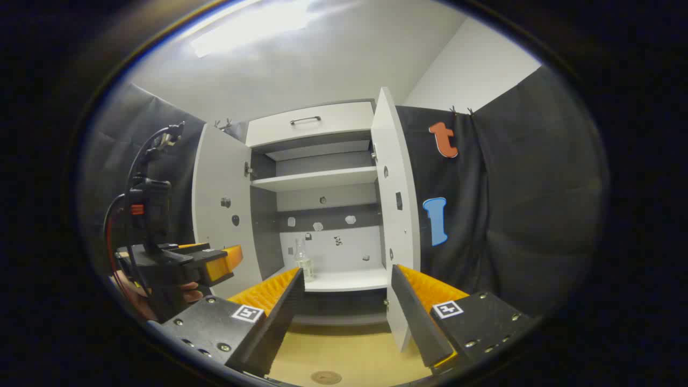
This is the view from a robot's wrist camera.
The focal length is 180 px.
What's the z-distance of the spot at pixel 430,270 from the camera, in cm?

~86.0 centimetres

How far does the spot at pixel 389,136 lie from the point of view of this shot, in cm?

~34.3 centimetres

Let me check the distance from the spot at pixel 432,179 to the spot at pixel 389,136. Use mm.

~695 millimetres

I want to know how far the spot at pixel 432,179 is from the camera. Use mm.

~902 millimetres

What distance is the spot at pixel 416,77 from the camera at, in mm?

~1695 millimetres

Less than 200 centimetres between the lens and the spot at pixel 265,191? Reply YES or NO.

YES

